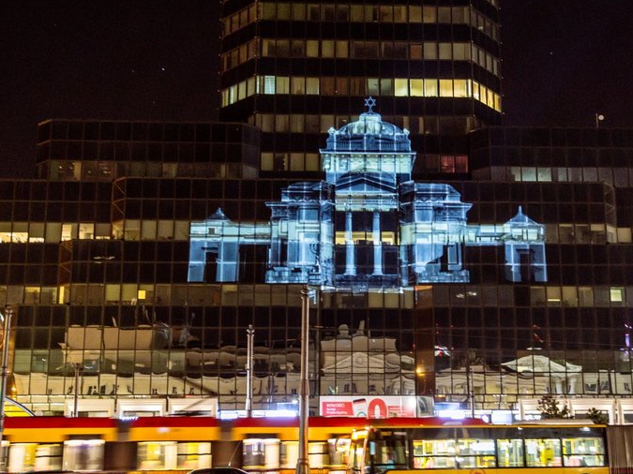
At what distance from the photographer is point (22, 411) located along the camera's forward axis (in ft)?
254

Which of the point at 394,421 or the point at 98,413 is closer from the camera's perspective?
the point at 394,421

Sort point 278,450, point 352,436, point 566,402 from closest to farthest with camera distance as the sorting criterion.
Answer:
point 352,436
point 278,450
point 566,402

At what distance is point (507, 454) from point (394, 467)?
4760 mm

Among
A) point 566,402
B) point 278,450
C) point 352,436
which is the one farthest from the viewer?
point 566,402

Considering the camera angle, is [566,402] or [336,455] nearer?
[336,455]

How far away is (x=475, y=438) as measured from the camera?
3697 centimetres

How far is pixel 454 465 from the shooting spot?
3662cm

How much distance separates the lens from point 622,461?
3778 cm

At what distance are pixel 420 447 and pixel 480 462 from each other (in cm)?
256

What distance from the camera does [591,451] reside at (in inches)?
1478

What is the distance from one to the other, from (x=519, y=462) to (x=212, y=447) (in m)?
15.5

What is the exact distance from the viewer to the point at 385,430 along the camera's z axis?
36731mm

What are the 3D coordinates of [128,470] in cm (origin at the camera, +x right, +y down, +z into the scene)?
(-869, 1086, 4268)

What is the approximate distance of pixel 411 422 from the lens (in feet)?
129

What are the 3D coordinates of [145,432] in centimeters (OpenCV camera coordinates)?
(-810, 930, 4374)

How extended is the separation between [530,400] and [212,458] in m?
41.6

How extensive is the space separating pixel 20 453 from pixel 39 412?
38.0m

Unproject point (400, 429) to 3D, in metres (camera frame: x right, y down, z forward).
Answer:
(3.41, 7.80, 36.80)

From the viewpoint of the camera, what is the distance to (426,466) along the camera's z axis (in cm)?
3651

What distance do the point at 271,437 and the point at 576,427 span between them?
50.4ft

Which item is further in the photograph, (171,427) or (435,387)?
(435,387)

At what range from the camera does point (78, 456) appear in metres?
43.4
